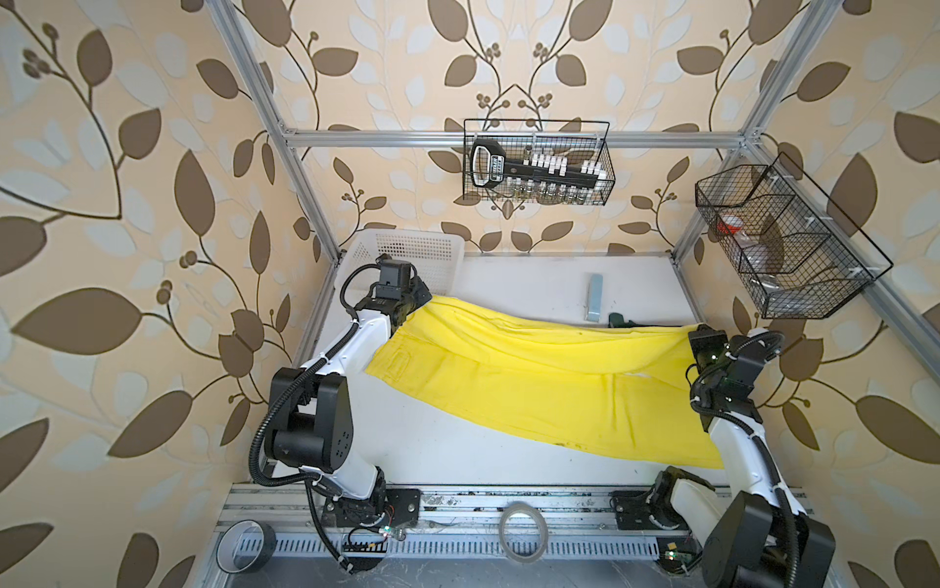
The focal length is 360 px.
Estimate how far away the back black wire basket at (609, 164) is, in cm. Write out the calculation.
Physical size: about 20.9 cm
Opposite edges: (607, 122), (611, 206)
Size in the image = sqrt((611 - 607)^2 + (206 - 122)^2) = 84 px
Distance from the camera = focal length * physical size / size in the image = 360 * 20.9 / 84 = 89.6 cm
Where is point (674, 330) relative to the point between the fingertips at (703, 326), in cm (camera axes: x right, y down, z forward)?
-4.8, 1.2, 3.1
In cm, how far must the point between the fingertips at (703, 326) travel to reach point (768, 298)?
18.6
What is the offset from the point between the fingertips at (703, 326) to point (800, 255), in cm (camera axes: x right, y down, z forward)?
15.3, -15.3, -7.9
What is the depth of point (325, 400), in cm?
45.1
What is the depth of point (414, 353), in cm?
98.8
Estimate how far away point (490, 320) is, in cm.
92.7
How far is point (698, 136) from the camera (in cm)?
93.0
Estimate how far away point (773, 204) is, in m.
0.82
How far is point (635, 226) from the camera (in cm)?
117.5
